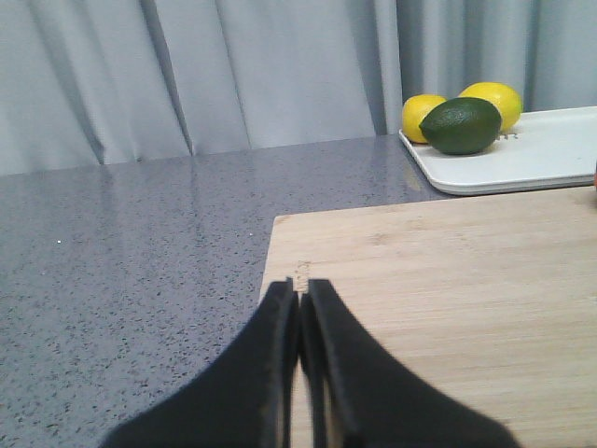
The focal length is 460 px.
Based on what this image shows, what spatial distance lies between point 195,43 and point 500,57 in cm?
42.8

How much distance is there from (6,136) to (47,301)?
45.3 cm

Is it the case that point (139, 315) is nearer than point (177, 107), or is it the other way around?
point (139, 315)

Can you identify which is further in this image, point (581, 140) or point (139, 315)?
point (581, 140)

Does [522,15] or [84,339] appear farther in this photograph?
[522,15]

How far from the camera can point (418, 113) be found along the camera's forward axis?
1.863 feet

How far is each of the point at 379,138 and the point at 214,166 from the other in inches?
9.49

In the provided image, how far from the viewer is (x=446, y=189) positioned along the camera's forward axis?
0.425m

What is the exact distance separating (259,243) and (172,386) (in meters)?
0.162

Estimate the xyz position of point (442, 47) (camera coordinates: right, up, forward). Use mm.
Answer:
(202, 220, 648)

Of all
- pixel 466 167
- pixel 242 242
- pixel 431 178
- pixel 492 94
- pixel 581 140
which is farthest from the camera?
pixel 492 94

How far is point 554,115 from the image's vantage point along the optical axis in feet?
2.087

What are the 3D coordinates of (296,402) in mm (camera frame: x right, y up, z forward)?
(-1, -82, 190)

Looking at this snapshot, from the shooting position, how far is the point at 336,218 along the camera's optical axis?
36.8 cm

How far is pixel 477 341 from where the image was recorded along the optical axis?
0.704ft

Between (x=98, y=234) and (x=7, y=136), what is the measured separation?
0.353 metres

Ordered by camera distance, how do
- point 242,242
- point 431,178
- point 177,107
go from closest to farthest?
point 242,242, point 431,178, point 177,107

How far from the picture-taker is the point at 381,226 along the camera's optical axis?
345mm

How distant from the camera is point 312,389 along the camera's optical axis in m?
0.098

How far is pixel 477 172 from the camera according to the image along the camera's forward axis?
0.473 meters

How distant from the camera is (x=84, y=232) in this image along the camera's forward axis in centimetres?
45.2

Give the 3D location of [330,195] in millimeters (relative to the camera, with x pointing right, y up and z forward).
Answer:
(32, 8, 469)

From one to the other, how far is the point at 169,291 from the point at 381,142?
409mm
